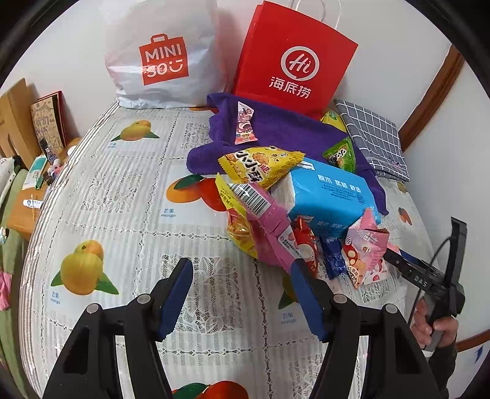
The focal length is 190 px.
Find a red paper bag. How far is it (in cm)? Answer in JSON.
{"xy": [293, 63], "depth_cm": 28.4}
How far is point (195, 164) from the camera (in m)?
0.234
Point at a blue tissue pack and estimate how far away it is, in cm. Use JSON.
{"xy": [330, 197], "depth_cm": 20.1}
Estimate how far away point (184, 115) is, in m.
0.319
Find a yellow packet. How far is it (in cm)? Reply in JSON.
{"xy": [262, 165], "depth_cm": 19.5}
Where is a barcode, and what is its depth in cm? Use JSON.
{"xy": [250, 197], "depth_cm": 15.1}
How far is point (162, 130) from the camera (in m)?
0.283
